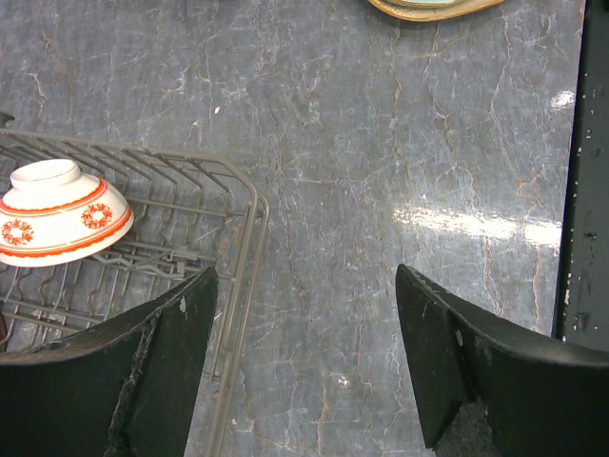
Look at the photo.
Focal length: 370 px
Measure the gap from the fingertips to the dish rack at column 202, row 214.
258 millimetres
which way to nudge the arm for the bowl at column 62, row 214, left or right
left
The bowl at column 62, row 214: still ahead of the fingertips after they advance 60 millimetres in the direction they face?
yep
